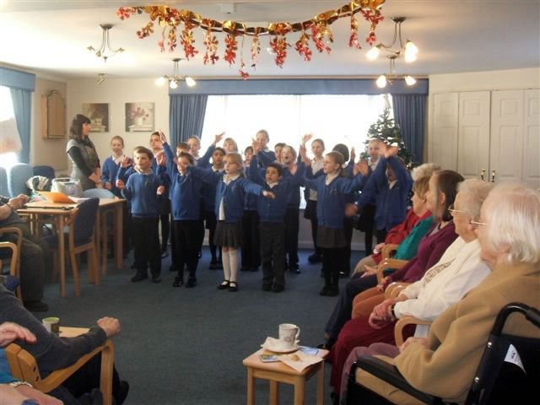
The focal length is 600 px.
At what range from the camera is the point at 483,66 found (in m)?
7.72

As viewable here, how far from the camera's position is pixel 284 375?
8.74 feet

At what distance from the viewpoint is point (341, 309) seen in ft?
12.8

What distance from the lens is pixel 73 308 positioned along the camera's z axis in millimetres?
5223

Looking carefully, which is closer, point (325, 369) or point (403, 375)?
point (403, 375)

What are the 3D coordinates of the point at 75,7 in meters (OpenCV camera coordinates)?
(-1.47, -1.48, 4.58)

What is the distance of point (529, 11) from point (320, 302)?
298cm

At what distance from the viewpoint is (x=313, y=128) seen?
8.85m

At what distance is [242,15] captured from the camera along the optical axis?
16.5 ft

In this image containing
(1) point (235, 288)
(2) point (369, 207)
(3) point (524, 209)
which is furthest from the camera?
(2) point (369, 207)

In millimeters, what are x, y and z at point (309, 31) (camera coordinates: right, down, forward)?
(381, -1658, 5871)

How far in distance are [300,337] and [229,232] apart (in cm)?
168

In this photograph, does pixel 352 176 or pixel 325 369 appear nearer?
pixel 325 369

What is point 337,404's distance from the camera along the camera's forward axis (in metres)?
3.12

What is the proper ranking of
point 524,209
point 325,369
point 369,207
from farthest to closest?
1. point 369,207
2. point 325,369
3. point 524,209

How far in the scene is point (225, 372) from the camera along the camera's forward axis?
3711 mm

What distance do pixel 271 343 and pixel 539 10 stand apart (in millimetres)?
3597

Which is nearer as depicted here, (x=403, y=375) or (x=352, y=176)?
(x=403, y=375)

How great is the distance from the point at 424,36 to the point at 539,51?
162 cm

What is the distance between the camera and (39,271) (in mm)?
5125

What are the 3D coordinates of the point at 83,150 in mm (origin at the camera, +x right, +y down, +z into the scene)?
(-2153, -601, 7000)

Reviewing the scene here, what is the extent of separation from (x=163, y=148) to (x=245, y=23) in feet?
5.73

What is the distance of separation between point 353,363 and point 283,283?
11.8ft
